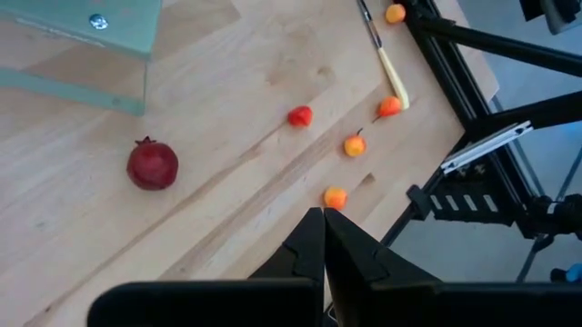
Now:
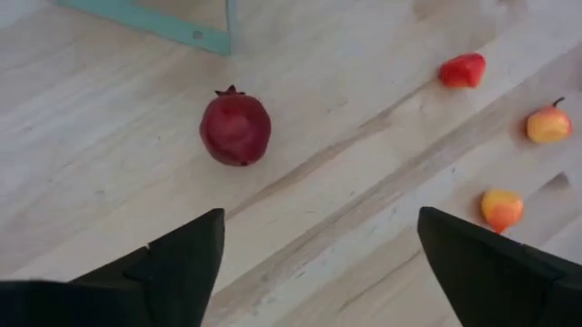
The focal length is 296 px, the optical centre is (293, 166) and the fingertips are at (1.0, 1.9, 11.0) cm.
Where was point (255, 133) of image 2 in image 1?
[168, 166]
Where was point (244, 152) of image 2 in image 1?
[161, 179]
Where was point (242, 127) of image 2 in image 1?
[158, 164]
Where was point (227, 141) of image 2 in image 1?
[148, 173]
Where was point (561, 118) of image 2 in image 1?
[360, 140]
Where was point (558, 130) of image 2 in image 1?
[358, 148]
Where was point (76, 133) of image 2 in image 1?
[15, 181]
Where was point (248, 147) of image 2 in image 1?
[164, 176]
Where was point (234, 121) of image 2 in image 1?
[152, 160]
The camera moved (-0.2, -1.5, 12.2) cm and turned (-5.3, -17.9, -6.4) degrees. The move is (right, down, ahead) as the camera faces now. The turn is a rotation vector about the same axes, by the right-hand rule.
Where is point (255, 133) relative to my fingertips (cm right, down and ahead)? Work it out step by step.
Match in image 1: (168, 166)
Lens distortion: small, but the shift is too small to rely on once the turn is undone
Estimated depth ≈ 19.1 cm
Right of the camera = (x − centre x) × depth / focal length = (255 − 293) × 19.1 / 296 = -2.5 cm
Down from the camera = (y − centre y) × depth / focal length = (133 − 166) × 19.1 / 296 = -2.1 cm
Offset = (right, down, depth) − fingertips = (-2.5, -2.1, 19.1) − (1.0, 1.9, 11.0) = (-3.5, -4.0, 8.1) cm
Would the fingertips close on that exact spot? no
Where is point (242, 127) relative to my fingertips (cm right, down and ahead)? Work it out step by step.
Match in image 1: (158, 164)
Lens distortion: small
With the camera's turn undone = (158, 164) rotated by (5.3, 17.9, 6.4) degrees = (260, 129)
Parallax in x = 260 − 242 = 18 px
Pixels from centre = 260 − 293 = -33 px
Depth = (focal length × move right − pixels from centre × move ahead) / parallax = (296 × (-0.2) − (-33) × 12.2) / 18 = (-59.2 − (-402.6)) / 18 = 343.4 / 18 = 19.1 cm
Right of the camera = (x − centre x) × depth / focal length = (242 − 293) × 19.1 / 296 = -3.3 cm
Down from the camera = (y − centre y) × depth / focal length = (127 − 166) × 19.1 / 296 = -2.5 cm
Offset = (right, down, depth) − fingertips = (-3.3, -2.5, 19.1) − (1.0, 1.9, 11.0) = (-4.3, -4.4, 8.1) cm
Would the fingertips close on that exact spot? no
